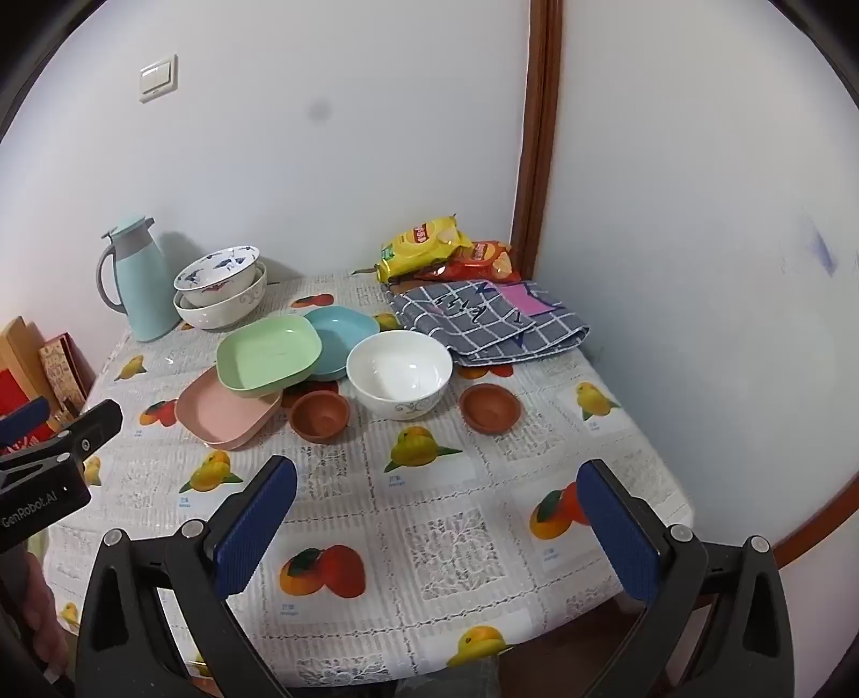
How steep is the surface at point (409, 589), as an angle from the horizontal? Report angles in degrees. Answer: 0°
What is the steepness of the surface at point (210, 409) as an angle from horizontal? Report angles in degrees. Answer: 6°
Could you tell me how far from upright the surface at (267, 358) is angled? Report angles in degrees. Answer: 87°
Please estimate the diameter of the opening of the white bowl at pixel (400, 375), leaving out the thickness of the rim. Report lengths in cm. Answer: 11.5 cm
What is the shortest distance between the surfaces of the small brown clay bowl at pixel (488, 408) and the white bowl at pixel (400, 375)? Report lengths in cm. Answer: 1.9 cm
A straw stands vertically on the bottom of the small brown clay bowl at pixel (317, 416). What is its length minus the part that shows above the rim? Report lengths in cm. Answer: 2.2 cm
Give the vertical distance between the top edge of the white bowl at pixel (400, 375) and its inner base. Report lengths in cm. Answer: 4.8 cm
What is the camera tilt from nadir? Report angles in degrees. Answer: 50°
